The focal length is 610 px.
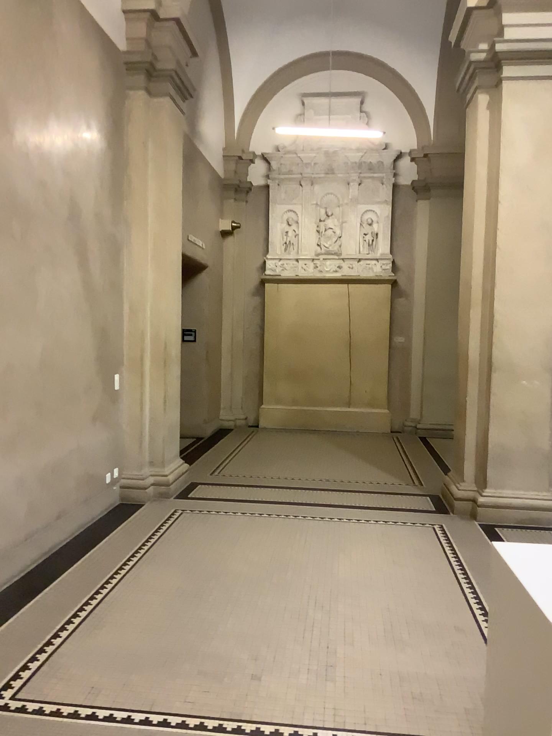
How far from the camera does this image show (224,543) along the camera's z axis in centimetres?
460

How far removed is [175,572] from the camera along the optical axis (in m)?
4.05

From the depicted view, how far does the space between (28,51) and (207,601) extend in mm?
3695

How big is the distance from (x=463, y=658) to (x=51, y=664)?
6.69ft

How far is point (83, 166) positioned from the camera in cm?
498

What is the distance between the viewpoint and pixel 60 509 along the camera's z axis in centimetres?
468

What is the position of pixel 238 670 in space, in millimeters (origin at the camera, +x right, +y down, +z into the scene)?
(-174, 1491, 2938)

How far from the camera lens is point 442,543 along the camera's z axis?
15.6ft

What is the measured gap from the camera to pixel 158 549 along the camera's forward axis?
4.45 metres

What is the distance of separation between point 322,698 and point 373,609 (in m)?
0.94

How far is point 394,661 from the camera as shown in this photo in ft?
9.98

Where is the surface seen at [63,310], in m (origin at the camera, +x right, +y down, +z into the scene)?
(-1.60, -0.37, 4.62)

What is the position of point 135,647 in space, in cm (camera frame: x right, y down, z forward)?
(-71, 146, 311)

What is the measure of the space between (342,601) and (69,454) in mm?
2422

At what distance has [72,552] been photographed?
14.3ft

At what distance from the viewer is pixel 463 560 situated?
172 inches
